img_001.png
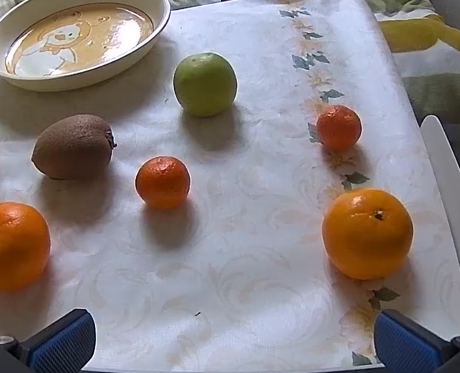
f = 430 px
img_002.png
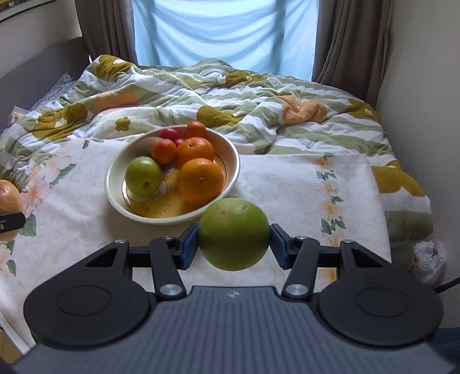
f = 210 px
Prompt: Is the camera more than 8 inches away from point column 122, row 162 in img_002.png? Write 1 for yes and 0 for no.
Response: 1

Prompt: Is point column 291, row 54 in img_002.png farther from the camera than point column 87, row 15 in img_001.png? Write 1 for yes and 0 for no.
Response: 1

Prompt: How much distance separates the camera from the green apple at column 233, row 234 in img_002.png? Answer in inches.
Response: Around 4 inches

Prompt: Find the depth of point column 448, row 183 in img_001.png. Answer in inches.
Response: Around 11 inches

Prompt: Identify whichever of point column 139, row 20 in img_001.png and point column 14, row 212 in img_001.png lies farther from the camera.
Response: Point column 139, row 20 in img_001.png

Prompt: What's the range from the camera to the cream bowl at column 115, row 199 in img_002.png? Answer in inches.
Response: Around 10 inches

